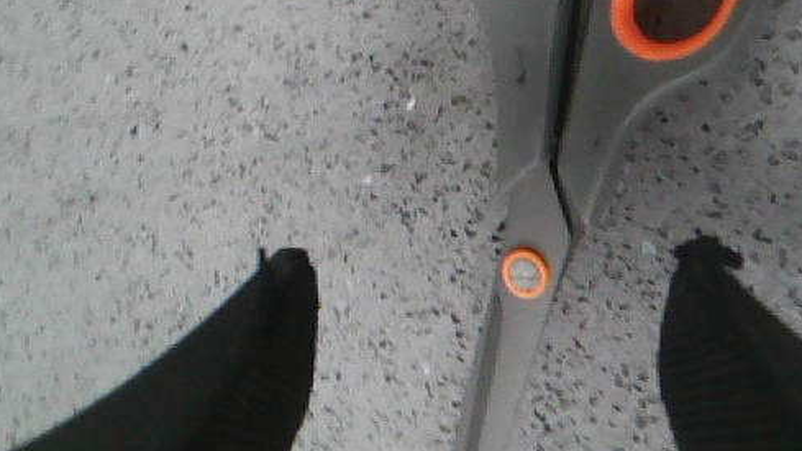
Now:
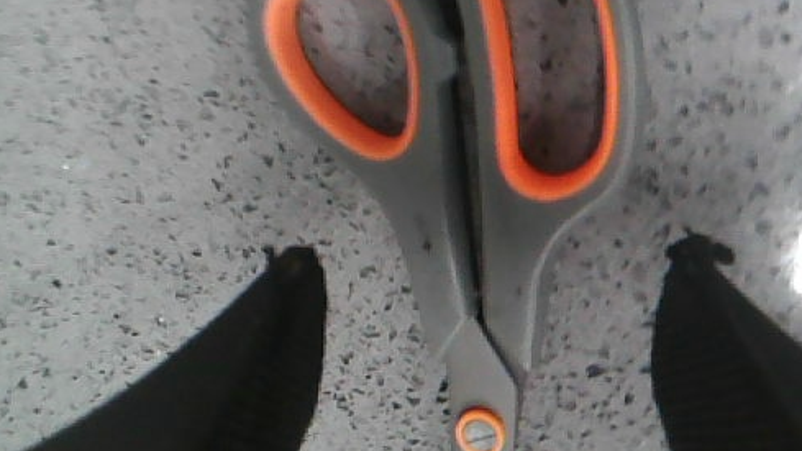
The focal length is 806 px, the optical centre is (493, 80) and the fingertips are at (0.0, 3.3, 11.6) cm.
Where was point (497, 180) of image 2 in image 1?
[604, 24]
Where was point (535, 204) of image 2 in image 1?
[635, 60]
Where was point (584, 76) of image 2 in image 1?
out of view
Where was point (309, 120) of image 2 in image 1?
out of view
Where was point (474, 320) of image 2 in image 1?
[547, 165]
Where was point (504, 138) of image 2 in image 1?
out of view
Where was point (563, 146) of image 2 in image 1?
[677, 18]
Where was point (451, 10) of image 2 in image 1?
out of view
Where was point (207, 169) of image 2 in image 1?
out of view
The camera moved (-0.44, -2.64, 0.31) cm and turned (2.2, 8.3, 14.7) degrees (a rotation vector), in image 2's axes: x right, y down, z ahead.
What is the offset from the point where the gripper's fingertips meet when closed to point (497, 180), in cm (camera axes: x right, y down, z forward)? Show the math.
Match in image 1: (604, 24)
Lens distortion: small
Corrected for the turn = (604, 24) rotated by (-2.2, -8.3, -14.7) degrees = (474, 44)
Disparity in y = 44 − 180 = -136 px
Pixels from centre = 44 − 80 = -36 px
Depth = (focal length × move down − pixels from centre × move ahead) / disparity = (806 × (-2.64) − (-36) × 0.31) / (-136) = (-2127.84 − (-11.16)) / (-136) = -2116.68 / (-136) = 15.6 cm
Right of the camera = (x − centre x) × depth / focal length = (497 − 493) × 15.6 / 806 = 0.1 cm
Down from the camera = (y − centre y) × depth / focal length = (180 − 80) × 15.6 / 806 = 1.9 cm
From the fingertips = (right, down, depth) − fingertips = (0.1, 1.9, 15.6) − (0.0, 3.3, 11.6) = (0.1, -1.4, 4.0) cm
Between the fingers? no
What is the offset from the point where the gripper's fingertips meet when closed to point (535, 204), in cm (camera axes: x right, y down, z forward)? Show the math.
Match in image 1: (635, 60)
Lens distortion: small
Corrected for the turn = (635, 60) rotated by (-2.2, -8.3, -14.7) degrees = (512, 71)
Disparity in y = 71 − 204 = -133 px
Pixels from centre = 71 − 80 = -9 px
Depth = (focal length × move down − pixels from centre × move ahead) / disparity = (806 × (-2.64) − (-9) × 0.31) / (-133) = (-2127.84 − (-2.79)) / (-133) = -2125.05 / (-133) = 16.0 cm
Right of the camera = (x − centre x) × depth / focal length = (535 − 493) × 16.0 / 806 = 0.8 cm
Down from the camera = (y − centre y) × depth / focal length = (204 − 80) × 16.0 / 806 = 2.5 cm
From the fingertips = (right, down, depth) − fingertips = (0.8, 2.5, 16.0) − (0.0, 3.3, 11.6) = (0.8, -0.8, 4.4) cm
Between the fingers? no
